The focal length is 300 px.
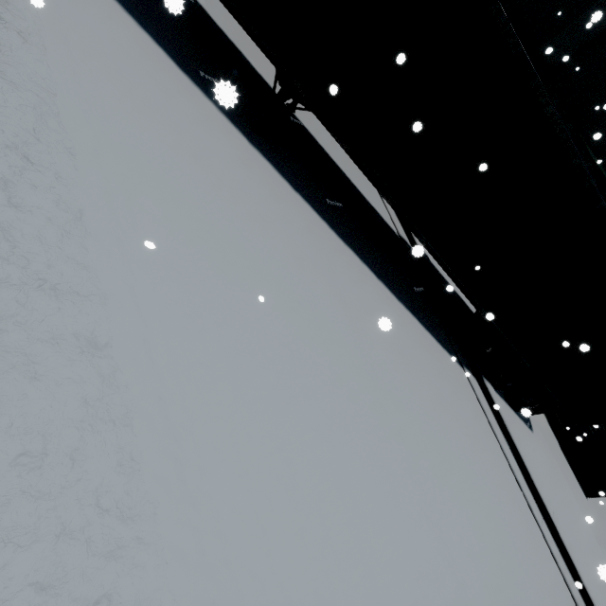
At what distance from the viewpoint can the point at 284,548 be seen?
339 cm

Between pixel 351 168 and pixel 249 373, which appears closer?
pixel 249 373

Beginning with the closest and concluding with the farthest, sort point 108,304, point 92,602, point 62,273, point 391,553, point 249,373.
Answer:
point 92,602, point 62,273, point 108,304, point 249,373, point 391,553

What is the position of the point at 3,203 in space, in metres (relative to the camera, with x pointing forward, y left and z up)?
(2.85, 2.82, 0.94)

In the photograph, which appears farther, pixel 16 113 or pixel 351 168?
pixel 351 168

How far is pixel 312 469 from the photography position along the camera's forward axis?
13.3 ft

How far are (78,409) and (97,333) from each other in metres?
0.73

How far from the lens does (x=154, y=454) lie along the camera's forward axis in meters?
2.95

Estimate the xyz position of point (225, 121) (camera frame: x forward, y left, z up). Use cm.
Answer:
(593, 151, 355)

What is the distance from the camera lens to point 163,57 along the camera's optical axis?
5.46 m

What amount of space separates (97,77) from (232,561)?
20.7ft

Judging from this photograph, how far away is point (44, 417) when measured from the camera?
2.44m

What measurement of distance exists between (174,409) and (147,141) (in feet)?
12.5

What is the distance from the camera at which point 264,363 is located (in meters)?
4.21

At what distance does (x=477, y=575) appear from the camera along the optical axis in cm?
545

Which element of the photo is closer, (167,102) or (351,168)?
(167,102)

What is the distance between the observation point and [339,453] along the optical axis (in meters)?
4.45

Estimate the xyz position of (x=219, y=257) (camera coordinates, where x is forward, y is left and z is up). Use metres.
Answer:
(4.45, 1.23, 0.67)

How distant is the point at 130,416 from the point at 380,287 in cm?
590

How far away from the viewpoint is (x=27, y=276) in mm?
2748

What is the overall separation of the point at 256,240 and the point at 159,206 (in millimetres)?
1556

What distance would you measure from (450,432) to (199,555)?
5.85 meters

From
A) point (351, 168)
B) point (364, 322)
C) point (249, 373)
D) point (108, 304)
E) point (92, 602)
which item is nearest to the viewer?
point (92, 602)
